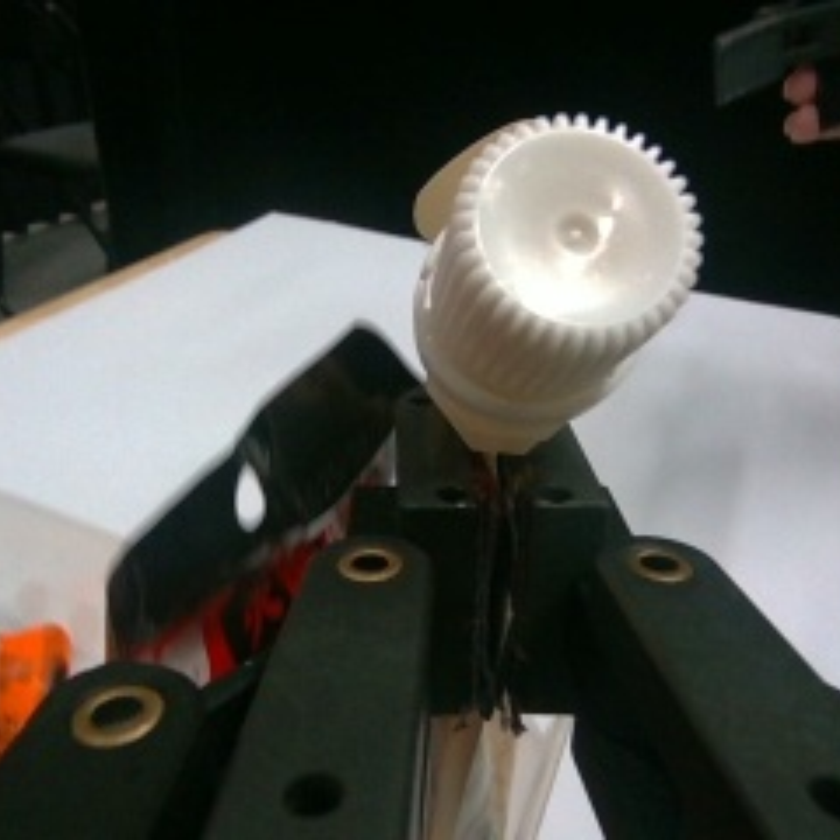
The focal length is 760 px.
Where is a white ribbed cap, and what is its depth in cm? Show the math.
Position in the image: (565, 253)
Edges: (456, 208), (630, 353)
Apparent size = √((630 - 456)² + (353 - 208)²) = 226 px
Real size ≈ 2.2 cm
Distance from the camera = focal length · real size / apparent size = 760 · 2.2 / 226 = 7.4 cm
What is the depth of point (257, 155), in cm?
145.1
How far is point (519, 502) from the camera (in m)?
0.083
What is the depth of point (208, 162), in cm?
150.0
